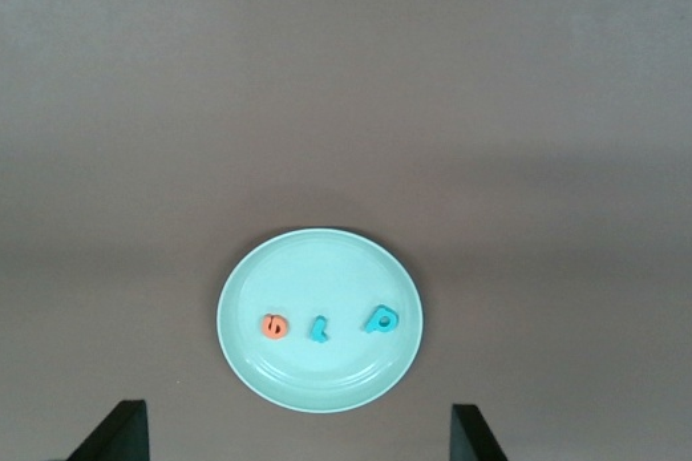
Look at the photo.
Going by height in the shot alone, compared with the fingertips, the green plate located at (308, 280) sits higher.
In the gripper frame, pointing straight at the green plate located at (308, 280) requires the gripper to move down.
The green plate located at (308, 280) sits 13.4 inches from the gripper's fingertips.
